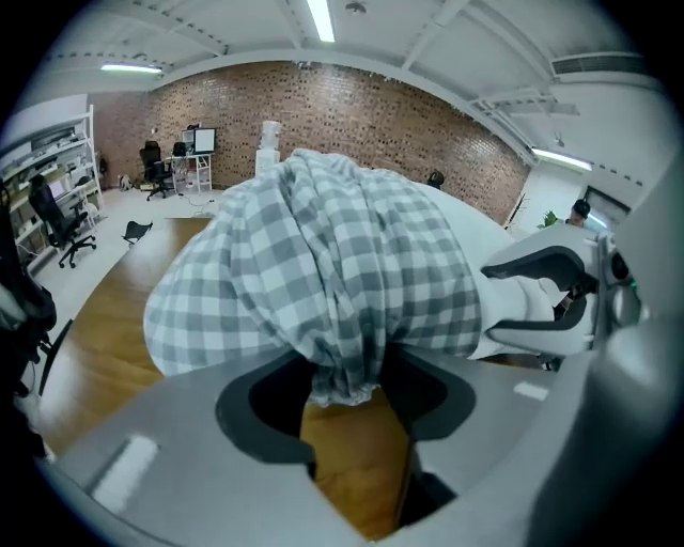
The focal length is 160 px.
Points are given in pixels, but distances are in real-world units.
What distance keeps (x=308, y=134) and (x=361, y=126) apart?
2.840ft

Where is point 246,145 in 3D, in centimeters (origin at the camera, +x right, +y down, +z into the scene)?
(-167.5, -211.9, 214.0)

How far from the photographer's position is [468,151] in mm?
2197

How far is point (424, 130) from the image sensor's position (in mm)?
2067

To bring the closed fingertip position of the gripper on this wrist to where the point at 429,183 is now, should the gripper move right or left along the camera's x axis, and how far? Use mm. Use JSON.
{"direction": "right", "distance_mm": 1062}

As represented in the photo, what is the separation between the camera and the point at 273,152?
2000 millimetres

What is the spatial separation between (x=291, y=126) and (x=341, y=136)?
0.83 metres

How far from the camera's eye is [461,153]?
223.9 cm

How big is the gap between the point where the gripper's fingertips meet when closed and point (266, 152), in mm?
2812

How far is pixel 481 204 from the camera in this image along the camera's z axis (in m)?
2.83

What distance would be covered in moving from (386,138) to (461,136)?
1.48 m

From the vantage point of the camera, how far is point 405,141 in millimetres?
2204

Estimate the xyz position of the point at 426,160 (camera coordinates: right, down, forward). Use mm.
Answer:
(1491, -1920, 2381)

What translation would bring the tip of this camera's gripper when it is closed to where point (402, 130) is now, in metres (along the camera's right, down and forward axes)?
(0.966, -2.324, 1.988)

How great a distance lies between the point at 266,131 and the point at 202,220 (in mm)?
2496

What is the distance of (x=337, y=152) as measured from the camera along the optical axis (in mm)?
2328

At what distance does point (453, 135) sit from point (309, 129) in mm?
2529

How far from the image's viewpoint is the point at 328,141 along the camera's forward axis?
7.289ft

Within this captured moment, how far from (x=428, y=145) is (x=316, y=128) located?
74.97 inches

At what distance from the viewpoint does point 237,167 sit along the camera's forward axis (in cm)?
233.8

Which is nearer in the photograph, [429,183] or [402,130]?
[429,183]

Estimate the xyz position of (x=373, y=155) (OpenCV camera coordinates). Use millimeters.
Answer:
(505, -1891, 2361)
